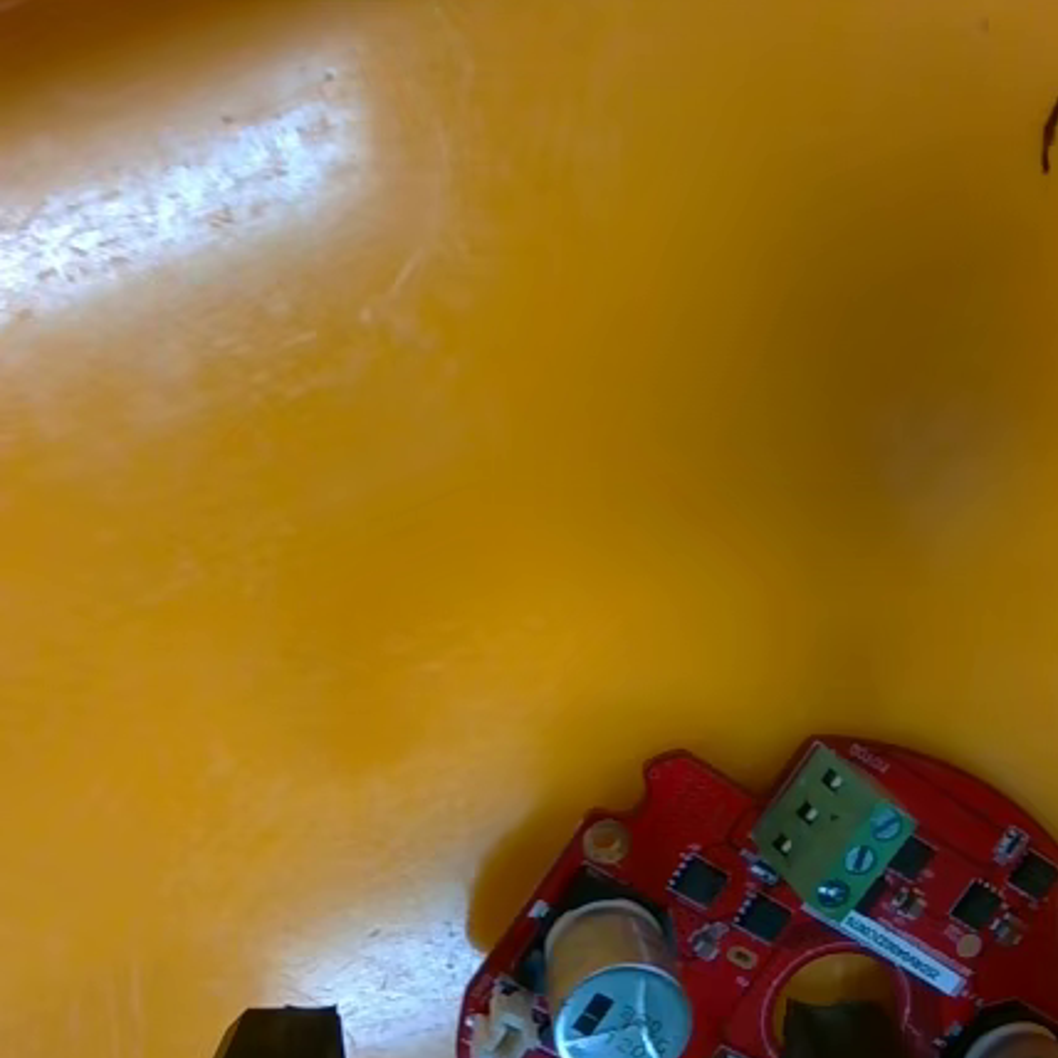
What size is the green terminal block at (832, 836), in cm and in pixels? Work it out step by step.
Real size ≈ 1.6 cm
Edges: (778, 792), (882, 877)
Apparent size = √((882 − 778)² + (877 − 792)²) = 134 px
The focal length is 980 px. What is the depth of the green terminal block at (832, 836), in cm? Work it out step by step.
Depth = focal length × real size ÷ apparent size = 980 × 1.6 ÷ 134 = 11.7 cm
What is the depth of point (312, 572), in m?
0.114
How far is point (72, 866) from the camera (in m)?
0.125
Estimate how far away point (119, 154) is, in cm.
9.9
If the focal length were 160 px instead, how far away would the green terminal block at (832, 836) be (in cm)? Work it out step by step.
Depth = focal length × real size ÷ apparent size = 160 × 1.6 ÷ 134 = 1.9 cm
